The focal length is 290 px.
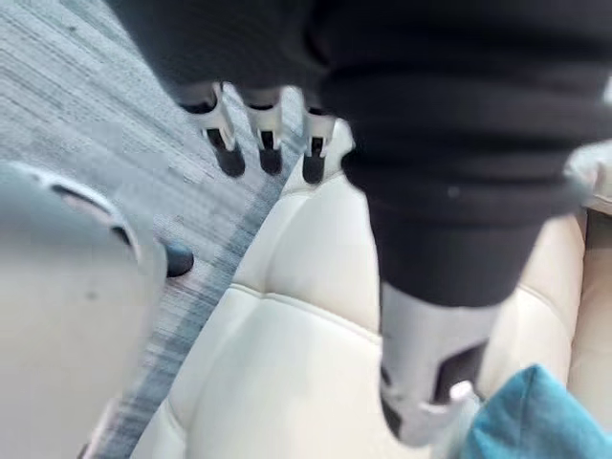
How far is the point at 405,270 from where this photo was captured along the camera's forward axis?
61 millimetres

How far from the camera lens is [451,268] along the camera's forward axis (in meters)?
0.06

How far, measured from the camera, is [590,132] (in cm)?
4.5

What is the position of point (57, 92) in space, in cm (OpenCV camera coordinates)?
(-41.5, -23.9, 46.7)

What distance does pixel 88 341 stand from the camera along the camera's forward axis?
13.0 cm

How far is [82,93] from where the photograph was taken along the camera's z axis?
1.585 ft

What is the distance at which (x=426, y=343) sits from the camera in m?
0.07

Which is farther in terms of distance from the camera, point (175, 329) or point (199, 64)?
point (175, 329)

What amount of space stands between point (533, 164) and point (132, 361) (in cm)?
19.5

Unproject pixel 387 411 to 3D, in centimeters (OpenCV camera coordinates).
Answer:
(2.3, 5.2, 8.8)

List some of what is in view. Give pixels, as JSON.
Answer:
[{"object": "blue cushion", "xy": [535, 420]}]

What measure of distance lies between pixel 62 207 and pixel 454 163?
15.5cm

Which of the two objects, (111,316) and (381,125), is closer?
(381,125)

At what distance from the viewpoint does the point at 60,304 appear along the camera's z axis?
0.384 ft

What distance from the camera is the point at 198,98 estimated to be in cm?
10.0

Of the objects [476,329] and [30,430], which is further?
[30,430]

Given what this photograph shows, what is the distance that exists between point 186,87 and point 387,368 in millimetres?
96

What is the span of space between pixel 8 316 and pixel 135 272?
0.186 ft
